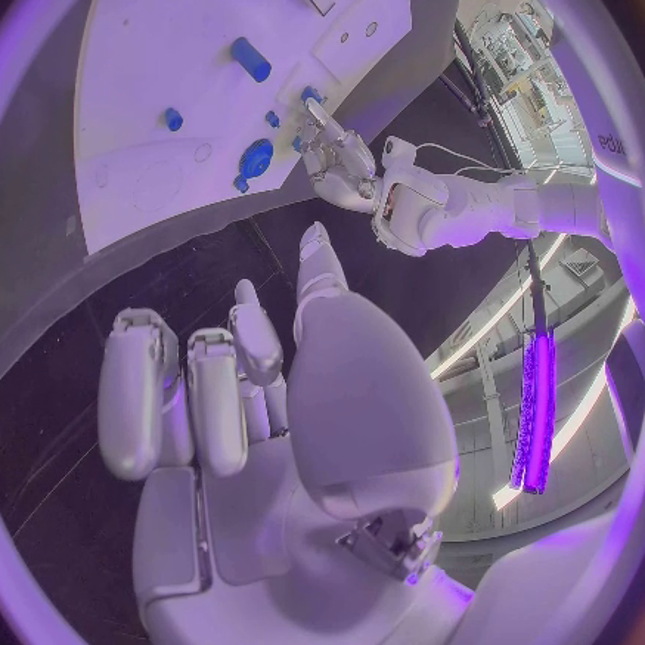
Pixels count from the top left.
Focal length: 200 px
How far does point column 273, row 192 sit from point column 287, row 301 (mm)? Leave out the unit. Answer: 634
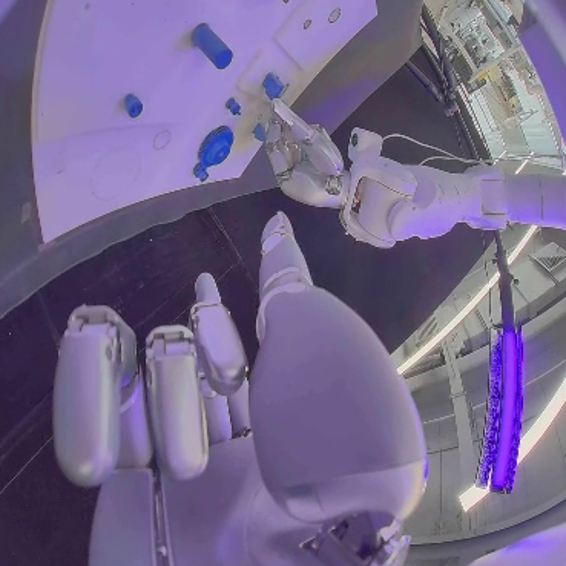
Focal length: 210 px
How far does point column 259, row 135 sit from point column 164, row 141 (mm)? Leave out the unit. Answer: 185
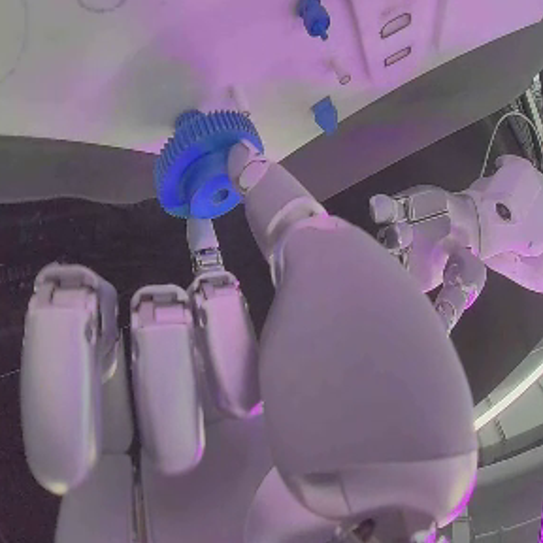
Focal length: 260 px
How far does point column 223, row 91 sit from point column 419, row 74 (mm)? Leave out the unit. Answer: 206
